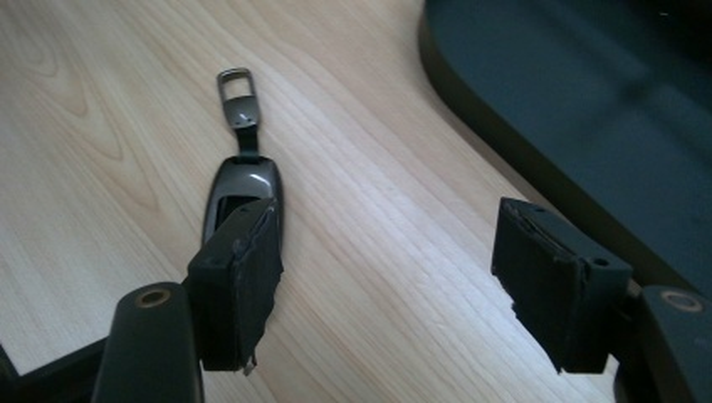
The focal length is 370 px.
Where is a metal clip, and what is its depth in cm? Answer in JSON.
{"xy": [240, 108], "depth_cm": 21.1}
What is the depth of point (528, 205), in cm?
9.3
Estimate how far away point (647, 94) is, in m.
0.223
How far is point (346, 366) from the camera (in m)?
0.183
